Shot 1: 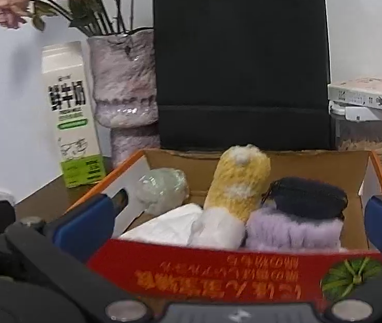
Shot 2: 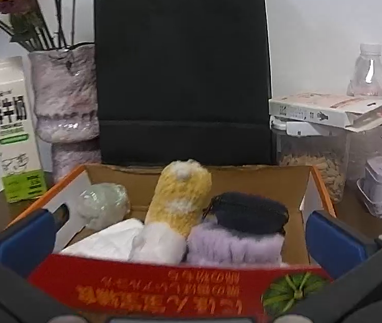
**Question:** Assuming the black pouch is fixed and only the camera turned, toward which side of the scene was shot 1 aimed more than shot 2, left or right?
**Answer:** left

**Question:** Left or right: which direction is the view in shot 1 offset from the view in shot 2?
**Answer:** left

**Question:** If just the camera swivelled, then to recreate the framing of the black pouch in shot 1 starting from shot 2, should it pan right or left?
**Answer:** left

